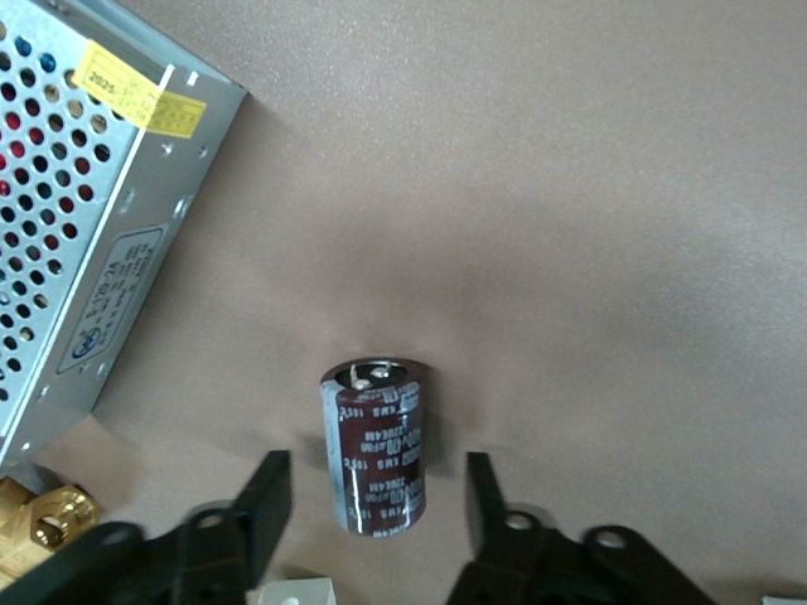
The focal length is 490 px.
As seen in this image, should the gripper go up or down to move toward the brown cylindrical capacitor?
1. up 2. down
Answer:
1
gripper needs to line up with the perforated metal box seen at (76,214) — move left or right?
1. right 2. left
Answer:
2
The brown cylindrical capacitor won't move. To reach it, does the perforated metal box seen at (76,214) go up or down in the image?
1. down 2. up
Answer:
1
